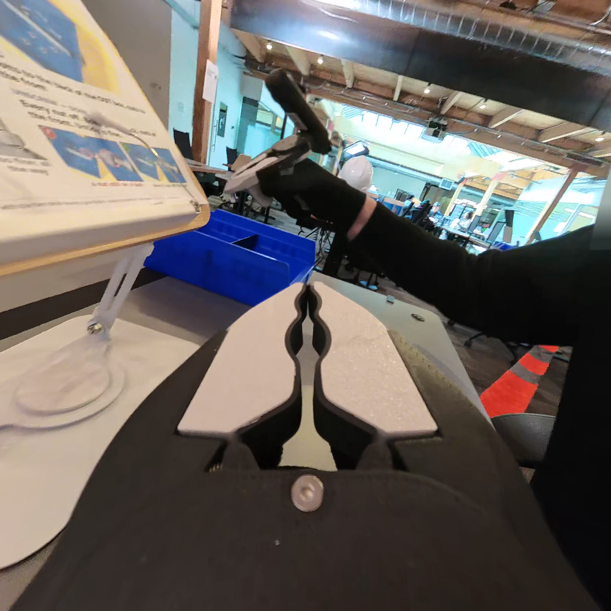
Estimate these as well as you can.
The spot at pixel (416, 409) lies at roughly 7 cm from the camera.
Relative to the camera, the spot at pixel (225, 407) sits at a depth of 7 cm.
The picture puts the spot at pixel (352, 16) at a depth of 326 cm.
